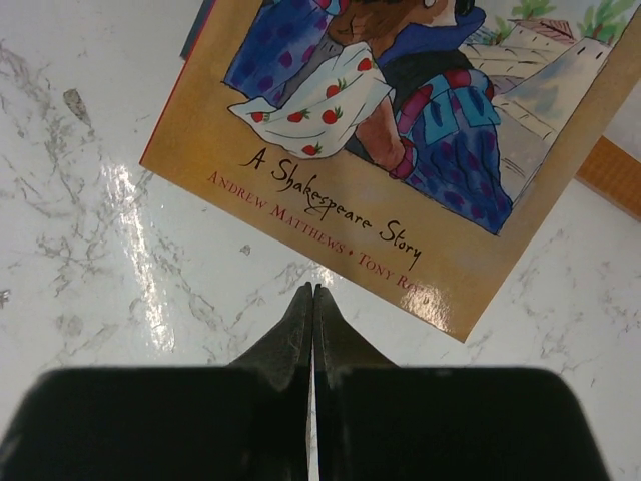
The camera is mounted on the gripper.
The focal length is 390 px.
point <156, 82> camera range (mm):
166
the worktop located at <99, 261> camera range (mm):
187
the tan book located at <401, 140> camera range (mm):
129
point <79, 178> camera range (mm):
174
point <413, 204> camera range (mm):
132
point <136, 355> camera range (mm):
205
